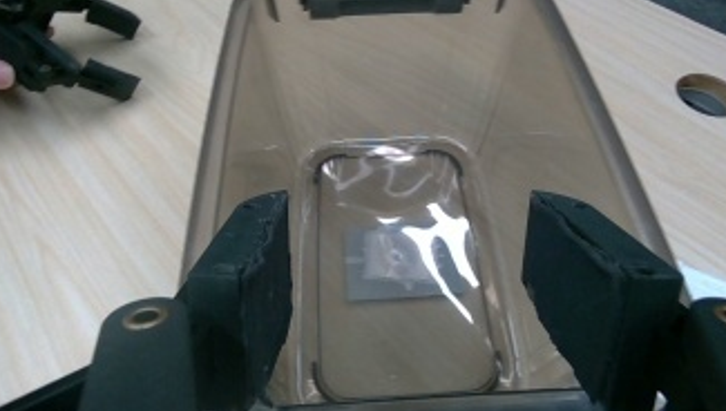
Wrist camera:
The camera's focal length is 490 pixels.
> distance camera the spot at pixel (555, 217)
It's about 9 centimeters away.
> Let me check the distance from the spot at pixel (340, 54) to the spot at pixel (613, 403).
About 27 centimeters apart.
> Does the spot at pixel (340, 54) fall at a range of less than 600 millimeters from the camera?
yep
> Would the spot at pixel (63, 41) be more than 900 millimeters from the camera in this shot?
nope
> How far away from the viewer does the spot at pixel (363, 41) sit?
About 30 centimeters from the camera.
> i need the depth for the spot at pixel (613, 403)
I'd estimate 7 centimeters.
